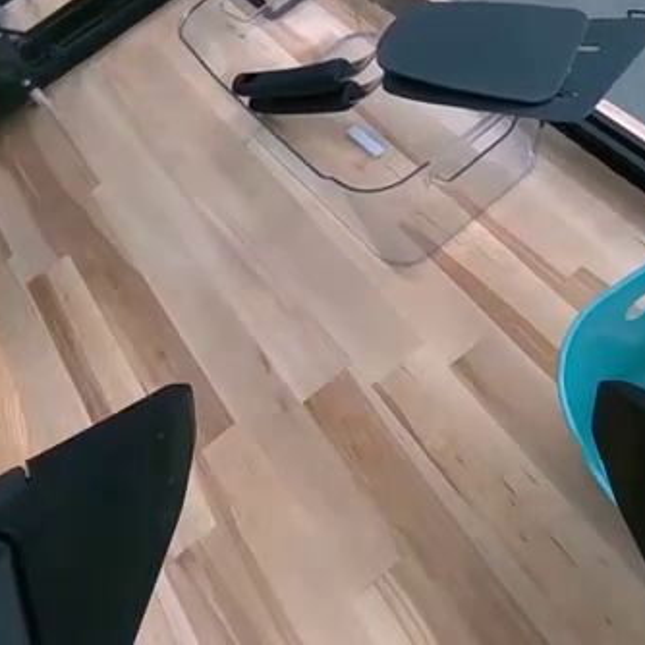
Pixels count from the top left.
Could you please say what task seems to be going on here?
The gripper seems to be sorting or moving items between containers.
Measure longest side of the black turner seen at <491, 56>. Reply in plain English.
150 mm or so.
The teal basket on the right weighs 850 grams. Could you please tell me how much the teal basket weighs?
The teal basket weighs 850 grams.
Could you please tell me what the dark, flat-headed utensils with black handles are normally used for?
Flipping food while cooking
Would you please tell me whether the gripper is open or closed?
The gripper is open.
